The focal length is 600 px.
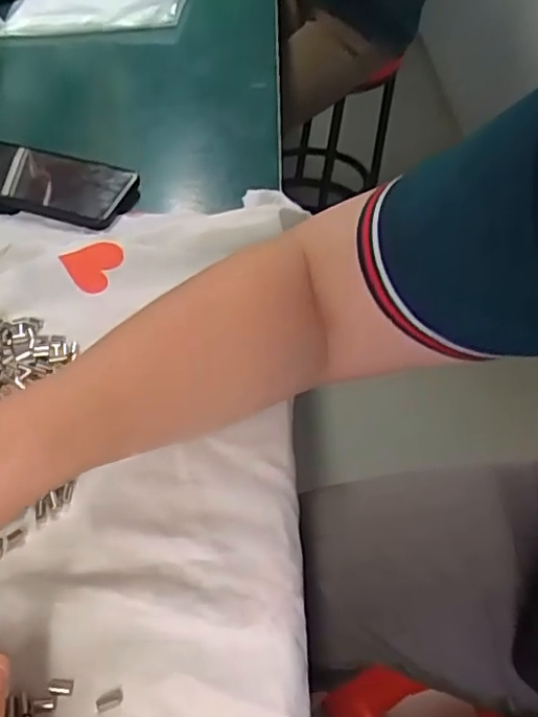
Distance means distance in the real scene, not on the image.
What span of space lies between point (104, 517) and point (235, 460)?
8.5cm

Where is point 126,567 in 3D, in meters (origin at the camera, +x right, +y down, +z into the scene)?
(-0.076, 0.111, 0.296)

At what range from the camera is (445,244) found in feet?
0.943

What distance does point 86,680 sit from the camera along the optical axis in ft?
0.828

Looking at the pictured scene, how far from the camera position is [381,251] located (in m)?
0.299

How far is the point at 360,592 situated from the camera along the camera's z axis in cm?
47.4

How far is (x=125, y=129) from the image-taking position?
641mm

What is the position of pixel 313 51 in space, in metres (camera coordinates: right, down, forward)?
(0.055, -0.593, 1.350)

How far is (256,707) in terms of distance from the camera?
258mm

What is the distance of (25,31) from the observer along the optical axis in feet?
2.662

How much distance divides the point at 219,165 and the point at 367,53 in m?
0.890

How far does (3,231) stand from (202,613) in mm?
378

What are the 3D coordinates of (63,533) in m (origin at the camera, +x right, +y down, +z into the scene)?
(-0.114, 0.097, 0.303)

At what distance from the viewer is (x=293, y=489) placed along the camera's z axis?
0.346 metres

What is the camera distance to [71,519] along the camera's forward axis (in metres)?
0.310

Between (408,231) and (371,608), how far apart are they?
12.10 inches
